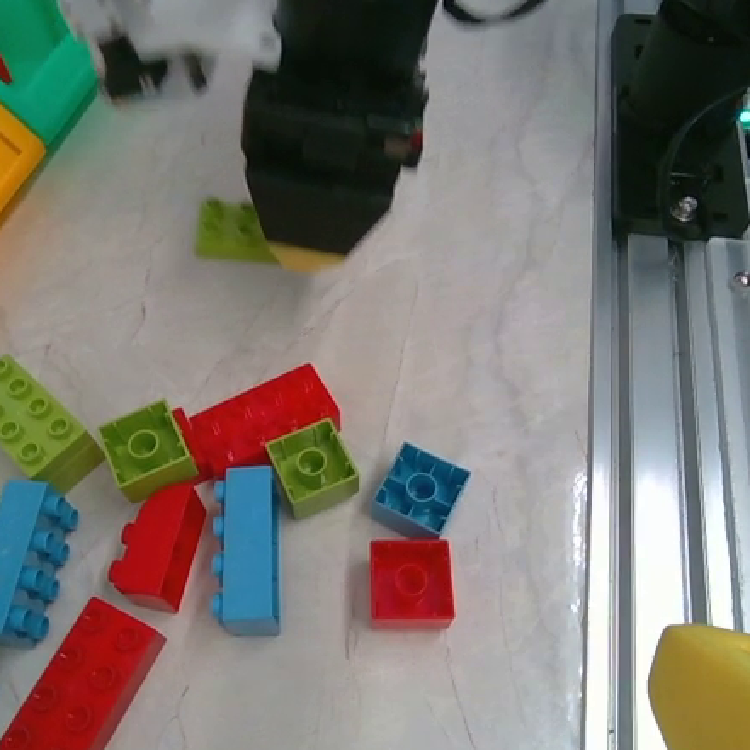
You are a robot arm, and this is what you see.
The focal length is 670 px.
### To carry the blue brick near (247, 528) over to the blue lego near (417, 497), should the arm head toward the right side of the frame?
Yes.

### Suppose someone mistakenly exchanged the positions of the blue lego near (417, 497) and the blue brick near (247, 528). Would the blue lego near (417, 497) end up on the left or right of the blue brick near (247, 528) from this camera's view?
Left.

